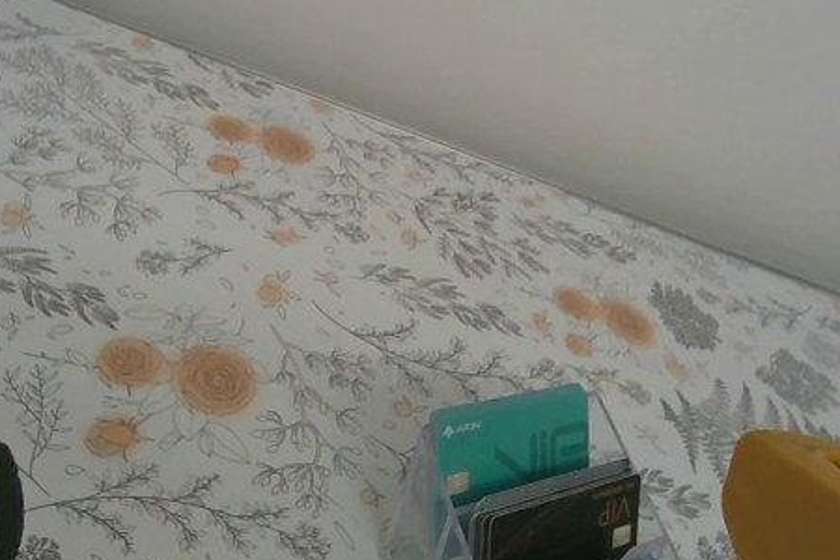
Decreasing the gripper's distance from the card holder at column 426, row 551 requires a lateral move to the right.
In the image, the sideways direction away from the teal credit card for the gripper is left.
The card holder at column 426, row 551 is the target; the vertical direction the teal credit card needs to travel in the image is down.
